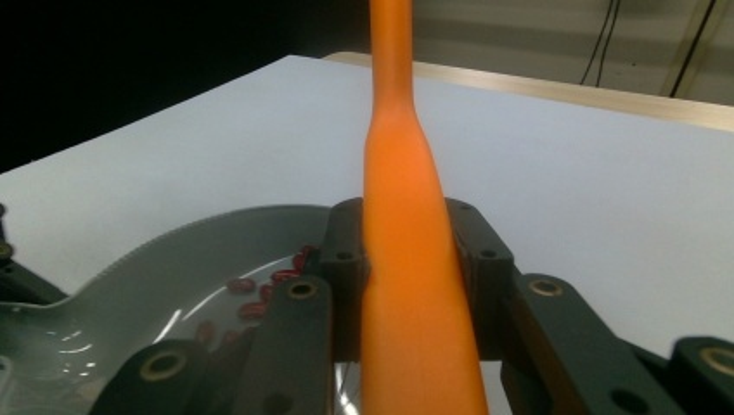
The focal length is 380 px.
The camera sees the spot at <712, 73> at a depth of 108.3 cm.
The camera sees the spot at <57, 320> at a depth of 15.9 cm.
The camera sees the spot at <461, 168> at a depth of 27.5 cm.
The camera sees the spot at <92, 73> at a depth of 64.0 cm.
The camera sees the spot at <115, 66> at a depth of 66.2 cm.
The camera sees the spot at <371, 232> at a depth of 9.4 cm.
